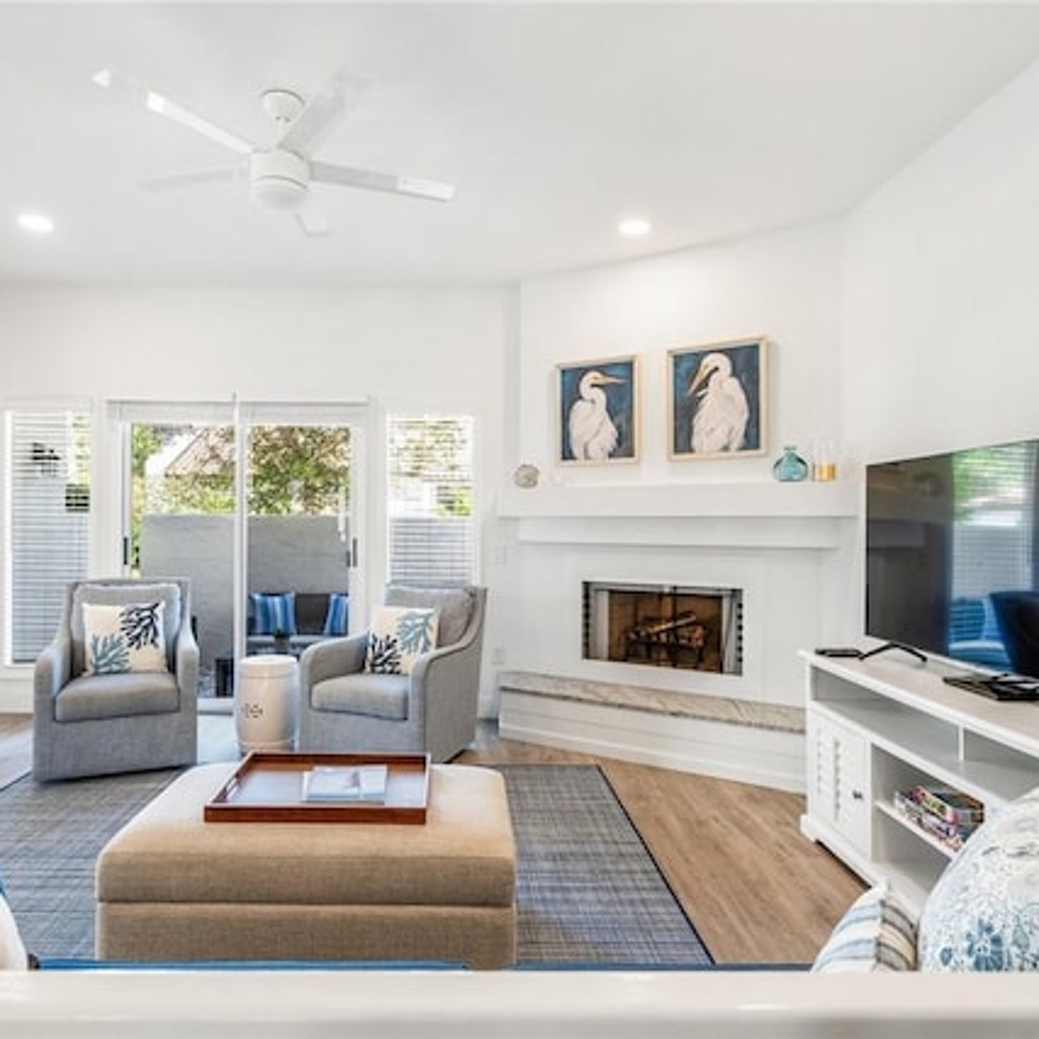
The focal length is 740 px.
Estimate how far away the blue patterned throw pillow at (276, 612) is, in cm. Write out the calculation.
Edges: (251, 614), (295, 614)
Physical size ≈ 29.3 cm
Size in the image = 295 - 251 = 44 px
Distance = focal length × physical size / size in the image = 740 × 29.3 / 44 = 492.8 cm
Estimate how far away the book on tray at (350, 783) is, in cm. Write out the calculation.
Edges: (303, 783), (387, 783)
Physical size ≈ 25.5 cm
Size in the image = 387 - 303 = 84 px
Distance = focal length × physical size / size in the image = 740 × 25.5 / 84 = 224.6 cm
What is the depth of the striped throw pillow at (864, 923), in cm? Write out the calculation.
Edges: (810, 966), (917, 966)
Physical size ≈ 15.7 cm
Size in the image = 917 - 810 = 107 px
Distance = focal length × physical size / size in the image = 740 × 15.7 / 107 = 108.6 cm
